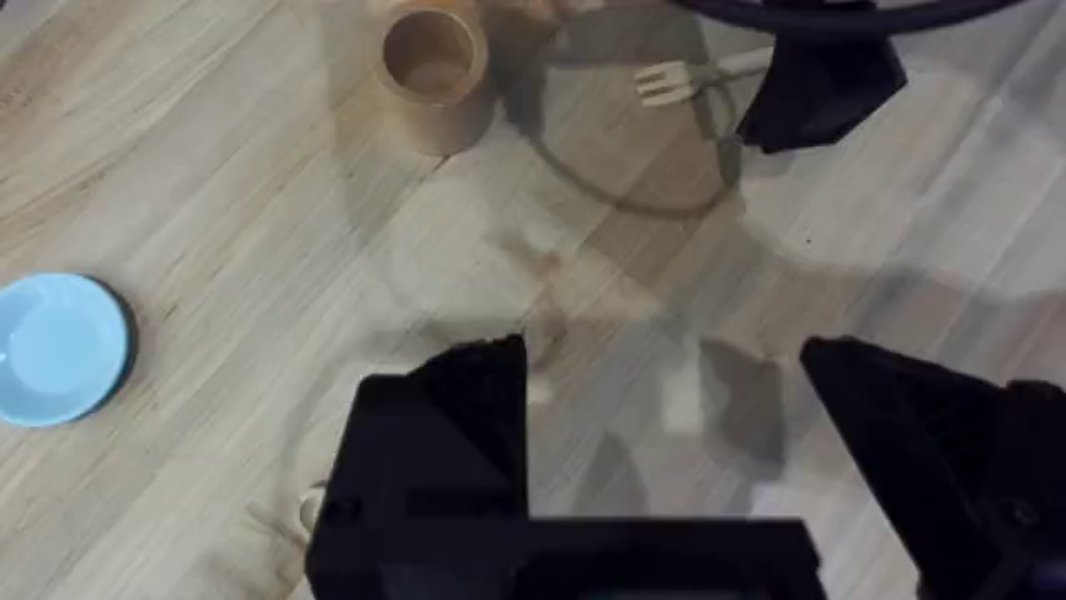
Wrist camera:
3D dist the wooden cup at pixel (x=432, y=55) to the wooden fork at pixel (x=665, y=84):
13.5 centimetres
